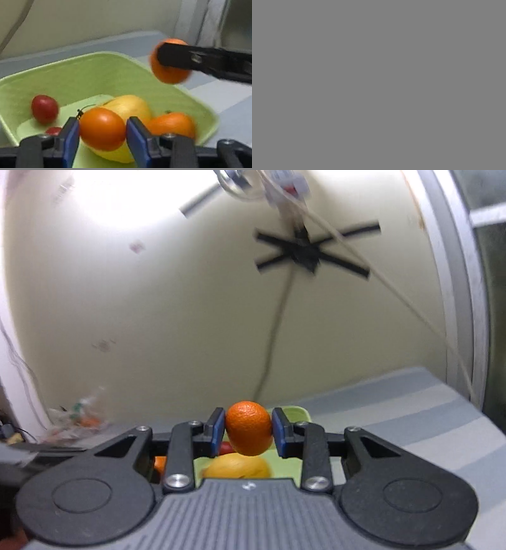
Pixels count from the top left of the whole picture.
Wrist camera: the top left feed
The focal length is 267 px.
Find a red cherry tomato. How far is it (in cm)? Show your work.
Pixel: (45, 109)
Edge pixels: (45, 95), (45, 124)
Size in the image = 124 - 95 = 29 px
Physical size ≈ 3.0 cm
Depth = focal length × physical size / size in the image = 267 × 3.0 / 29 = 27.6 cm
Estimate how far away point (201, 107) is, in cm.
24.9
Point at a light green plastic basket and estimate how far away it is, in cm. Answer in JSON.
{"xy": [43, 79], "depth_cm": 28.3}
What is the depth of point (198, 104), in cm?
25.2
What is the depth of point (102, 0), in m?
0.477
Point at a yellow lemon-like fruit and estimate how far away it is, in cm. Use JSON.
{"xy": [132, 106], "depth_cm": 21.7}
